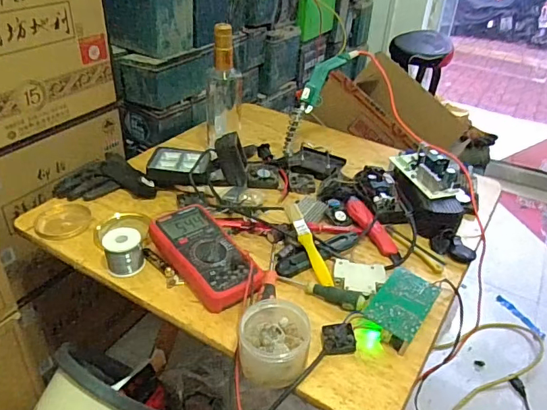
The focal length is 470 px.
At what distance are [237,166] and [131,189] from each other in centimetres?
19.3

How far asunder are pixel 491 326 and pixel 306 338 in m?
1.02

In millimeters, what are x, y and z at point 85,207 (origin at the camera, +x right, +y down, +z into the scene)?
(-318, 4, 807)

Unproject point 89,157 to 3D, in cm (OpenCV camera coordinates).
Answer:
(-37.5, -9.7, 97.4)

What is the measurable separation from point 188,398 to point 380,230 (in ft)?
1.79

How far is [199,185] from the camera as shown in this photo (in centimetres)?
84.0

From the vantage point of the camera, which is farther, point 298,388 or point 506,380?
point 506,380

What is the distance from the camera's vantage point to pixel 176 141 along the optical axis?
102.4cm

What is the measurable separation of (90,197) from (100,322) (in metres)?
0.42

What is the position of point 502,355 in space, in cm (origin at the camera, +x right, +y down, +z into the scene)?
(62.9, 41.2, 126.0)

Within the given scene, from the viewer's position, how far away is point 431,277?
71.4cm

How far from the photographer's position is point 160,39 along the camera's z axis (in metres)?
0.97

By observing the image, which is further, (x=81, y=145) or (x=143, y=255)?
(x=81, y=145)

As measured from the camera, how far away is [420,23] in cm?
175.3

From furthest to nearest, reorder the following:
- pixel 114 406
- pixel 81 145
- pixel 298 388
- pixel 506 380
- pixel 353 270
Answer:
pixel 506 380
pixel 81 145
pixel 114 406
pixel 353 270
pixel 298 388

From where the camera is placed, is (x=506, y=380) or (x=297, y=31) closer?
(x=506, y=380)

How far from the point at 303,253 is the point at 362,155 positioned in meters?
0.39

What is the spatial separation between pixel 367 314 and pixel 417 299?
0.08 meters

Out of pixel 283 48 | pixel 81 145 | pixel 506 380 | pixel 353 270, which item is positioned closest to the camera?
pixel 353 270

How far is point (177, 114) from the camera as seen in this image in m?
1.04

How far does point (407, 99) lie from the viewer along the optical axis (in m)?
1.36

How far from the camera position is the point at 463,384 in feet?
3.91

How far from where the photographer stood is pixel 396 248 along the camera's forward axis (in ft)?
2.48
